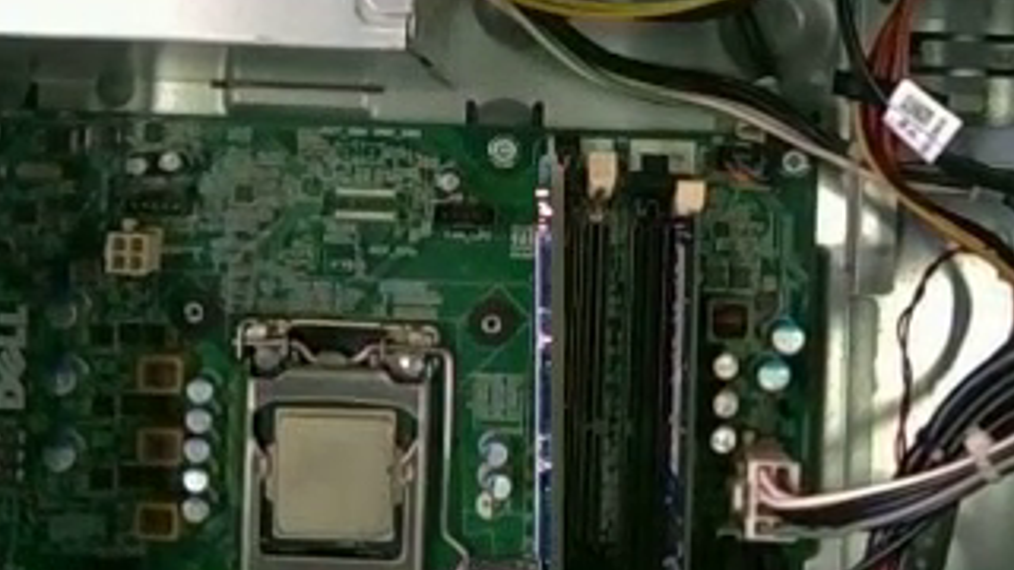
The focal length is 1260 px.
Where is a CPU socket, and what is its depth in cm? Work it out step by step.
Position in the image: (337, 391)
Endpoints: (245, 456), (429, 456)
Apparent size = 429 - 245 = 184 px
Physical size ≈ 4.5 cm
Depth = focal length * physical size / apparent size = 1260 * 4.5 / 184 = 30.8 cm
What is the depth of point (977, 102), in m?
0.317
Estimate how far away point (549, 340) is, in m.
0.308
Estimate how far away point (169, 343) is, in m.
0.314
